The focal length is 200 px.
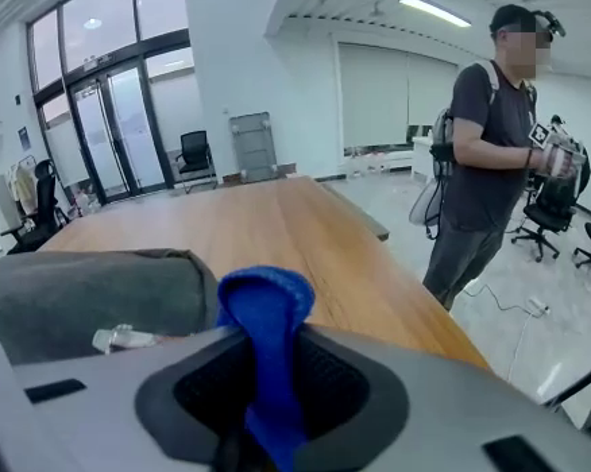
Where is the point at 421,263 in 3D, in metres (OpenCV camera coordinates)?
(1.279, 0.289, 1.925)

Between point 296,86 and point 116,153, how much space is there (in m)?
3.581

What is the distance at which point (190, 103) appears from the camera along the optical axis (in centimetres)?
287.3

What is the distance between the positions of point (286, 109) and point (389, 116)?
7.145 feet

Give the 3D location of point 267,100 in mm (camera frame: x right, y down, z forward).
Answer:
(-415, -2235, 2925)

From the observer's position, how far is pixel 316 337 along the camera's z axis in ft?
0.324

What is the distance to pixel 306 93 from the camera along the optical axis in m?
3.020

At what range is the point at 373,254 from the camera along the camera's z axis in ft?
1.111

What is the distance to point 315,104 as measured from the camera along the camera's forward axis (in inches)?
123.67

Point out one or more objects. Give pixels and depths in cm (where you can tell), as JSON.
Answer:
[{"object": "cloth", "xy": [267, 343], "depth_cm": 10.0}, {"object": "backpack", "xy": [82, 297]}]

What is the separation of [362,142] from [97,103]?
17.159 ft

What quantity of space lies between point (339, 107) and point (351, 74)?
706 mm

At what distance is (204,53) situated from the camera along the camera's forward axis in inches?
90.69

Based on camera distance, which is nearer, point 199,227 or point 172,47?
point 199,227

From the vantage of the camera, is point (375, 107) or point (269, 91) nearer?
point (269, 91)

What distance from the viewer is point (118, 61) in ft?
6.569

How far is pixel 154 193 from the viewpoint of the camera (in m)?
3.395

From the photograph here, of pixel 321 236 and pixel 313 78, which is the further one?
pixel 313 78
